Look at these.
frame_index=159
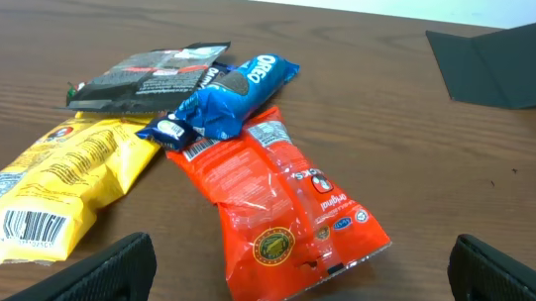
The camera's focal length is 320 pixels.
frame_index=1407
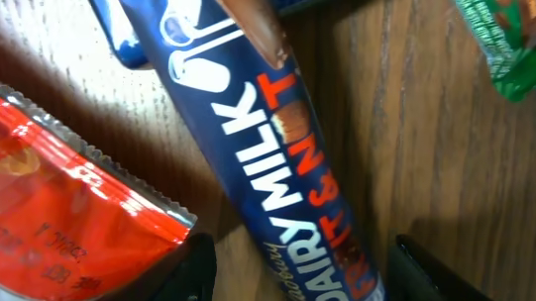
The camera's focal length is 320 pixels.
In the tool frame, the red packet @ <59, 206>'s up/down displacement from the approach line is nineteen millimetres up.
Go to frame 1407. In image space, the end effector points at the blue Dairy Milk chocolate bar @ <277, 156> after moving up.
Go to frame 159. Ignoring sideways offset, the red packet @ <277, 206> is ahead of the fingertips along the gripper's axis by one hundred seven millimetres.
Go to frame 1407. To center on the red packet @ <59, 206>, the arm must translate left.
